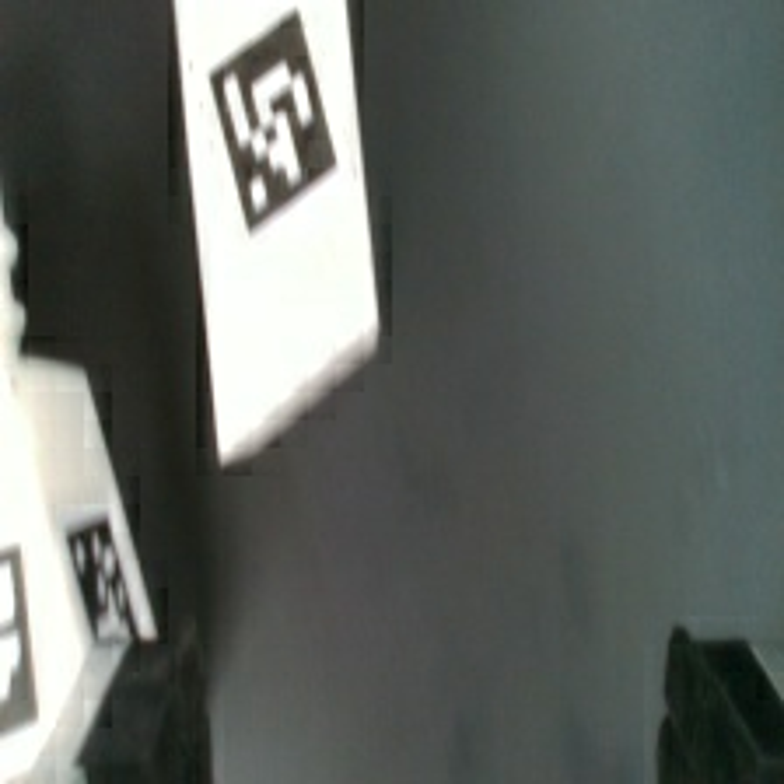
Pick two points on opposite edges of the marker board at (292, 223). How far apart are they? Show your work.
True size ≈ 3.4 cm
Endpoints: (199, 232), (366, 216)
Size in the image = √((366 − 199)² + (232 − 216)²) = 168 px
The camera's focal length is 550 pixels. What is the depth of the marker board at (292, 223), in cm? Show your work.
Distance = focal length × true size ÷ size in the image = 550 × 3.4 ÷ 168 = 11.1 cm
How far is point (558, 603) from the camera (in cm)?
15.0
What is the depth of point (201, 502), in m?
0.145
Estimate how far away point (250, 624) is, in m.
0.145
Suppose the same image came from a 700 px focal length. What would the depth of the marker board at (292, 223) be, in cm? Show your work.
Distance = focal length × true size ÷ size in the image = 700 × 3.4 ÷ 168 = 14.2 cm
